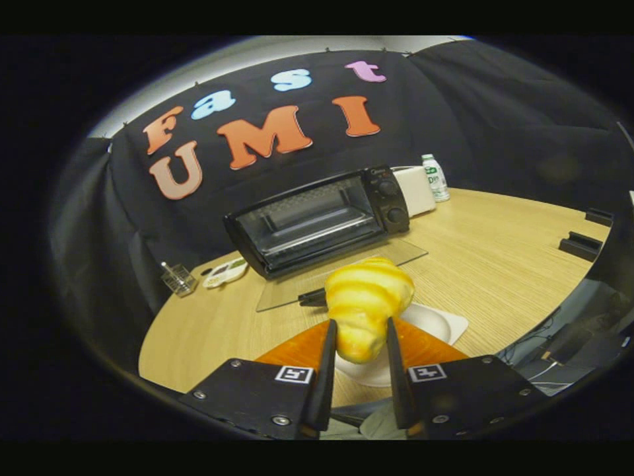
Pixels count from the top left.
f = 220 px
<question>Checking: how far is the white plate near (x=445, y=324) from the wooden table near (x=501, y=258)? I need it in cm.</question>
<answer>17.7</answer>
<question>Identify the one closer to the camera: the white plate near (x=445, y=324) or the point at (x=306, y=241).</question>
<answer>white plate near (x=445, y=324)</answer>
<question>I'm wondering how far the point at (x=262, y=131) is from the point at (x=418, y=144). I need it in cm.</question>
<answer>72.1</answer>
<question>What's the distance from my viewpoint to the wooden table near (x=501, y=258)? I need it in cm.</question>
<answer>24.5</answer>
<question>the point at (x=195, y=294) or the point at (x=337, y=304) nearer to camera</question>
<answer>point at (x=337, y=304)</answer>
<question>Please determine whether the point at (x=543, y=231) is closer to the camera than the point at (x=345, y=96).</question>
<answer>Yes</answer>
